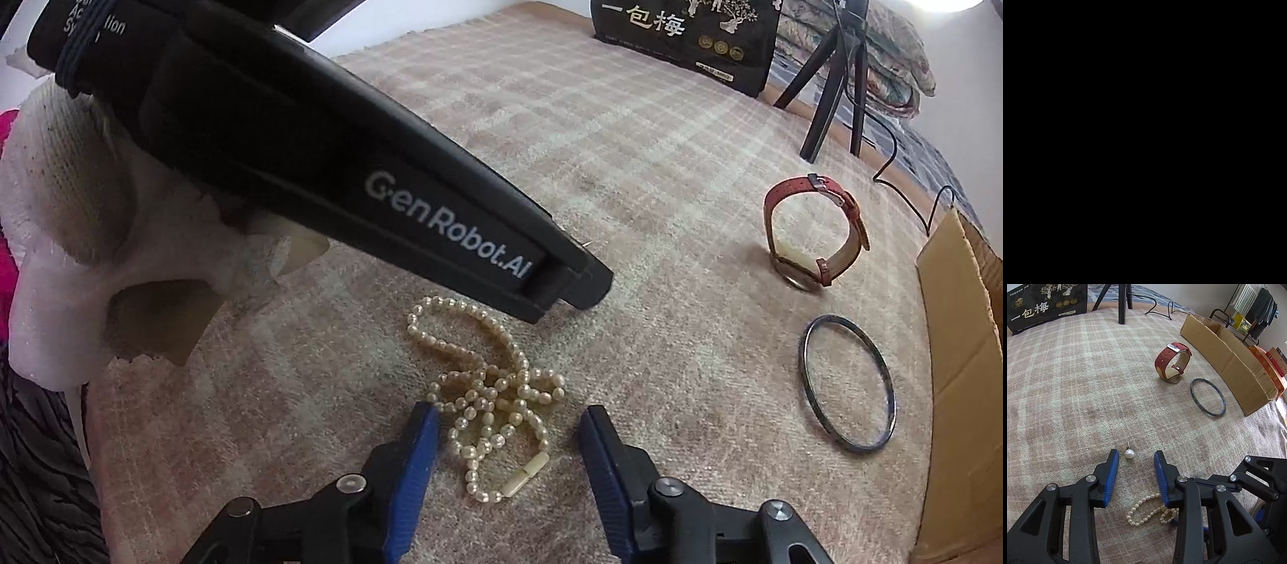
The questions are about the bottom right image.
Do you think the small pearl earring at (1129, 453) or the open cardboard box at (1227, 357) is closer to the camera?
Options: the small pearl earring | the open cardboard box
the small pearl earring
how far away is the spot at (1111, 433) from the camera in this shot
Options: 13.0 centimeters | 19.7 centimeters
13.0 centimeters
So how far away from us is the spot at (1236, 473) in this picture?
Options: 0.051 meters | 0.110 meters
0.110 meters
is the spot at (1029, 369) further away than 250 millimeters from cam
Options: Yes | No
No
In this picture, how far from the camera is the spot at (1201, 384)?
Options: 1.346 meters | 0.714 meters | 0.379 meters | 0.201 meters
0.201 meters
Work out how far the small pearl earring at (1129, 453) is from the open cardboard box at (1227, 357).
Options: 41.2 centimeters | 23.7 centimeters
23.7 centimeters
